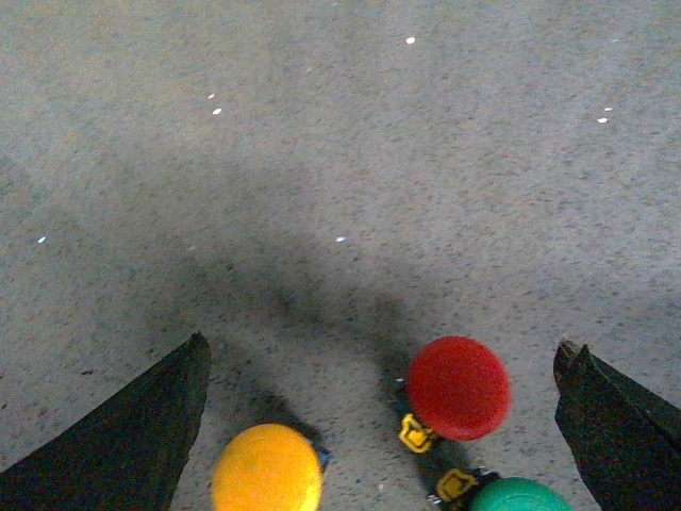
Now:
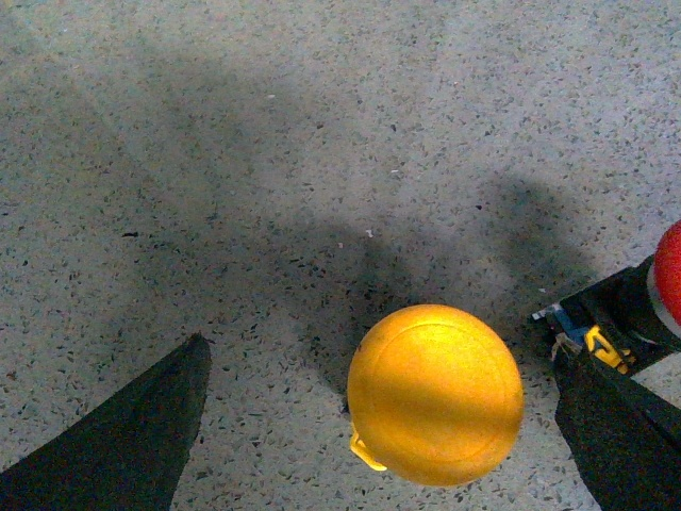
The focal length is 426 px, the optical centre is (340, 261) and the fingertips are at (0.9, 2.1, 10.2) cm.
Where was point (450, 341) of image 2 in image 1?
[269, 455]
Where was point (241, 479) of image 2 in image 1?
out of view
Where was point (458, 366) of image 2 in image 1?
[271, 473]
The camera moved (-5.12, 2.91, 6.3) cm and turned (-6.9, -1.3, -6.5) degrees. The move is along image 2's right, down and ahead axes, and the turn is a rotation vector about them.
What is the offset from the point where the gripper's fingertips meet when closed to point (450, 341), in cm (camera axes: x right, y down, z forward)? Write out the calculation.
Match in image 1: (269, 455)
Lens distortion: small
With the camera's turn undone = (269, 455) rotated by (6.9, 1.3, 6.5) degrees = (264, 387)
Parallax in x = 264 - 450 = -186 px
Pixels from centre = 264 - 340 = -76 px
Depth = (focal length × move right - pixels from centre × move ahead) / parallax = (426 × (-5.12) - (-76) × 6.3) / (-186) = (-2181.12 - (-478.8)) / (-186) = -1702.32 / (-186) = 9.2 cm
Right of the camera = (x - centre x) × depth / focal length = (450 - 340) × 9.2 / 426 = 2.4 cm
Down from the camera = (y - centre y) × depth / focal length = (341 - 261) × 9.2 / 426 = 1.7 cm
From the fingertips = (right, down, depth) - fingertips = (2.4, 1.7, 9.2) - (0.9, 2.1, 10.2) = (1.5, -0.4, -1.0) cm
Is that point where the fingertips would close? yes
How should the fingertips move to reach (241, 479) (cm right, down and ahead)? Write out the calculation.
Match in image 1: out of view, so can't triangulate
Estimated depth ≈ 14.8 cm
Right of the camera = (x - centre x) × depth / focal length = (241 - 340) × 14.8 / 426 = -3.4 cm
Down from the camera = (y - centre y) × depth / focal length = (479 - 261) × 14.8 / 426 = 7.6 cm
From the fingertips = (right, down, depth) - fingertips = (-3.4, 7.6, 14.8) - (0.9, 2.1, 10.2) = (-4.3, 5.5, 4.6) cm
Is that point where the fingertips would close? no
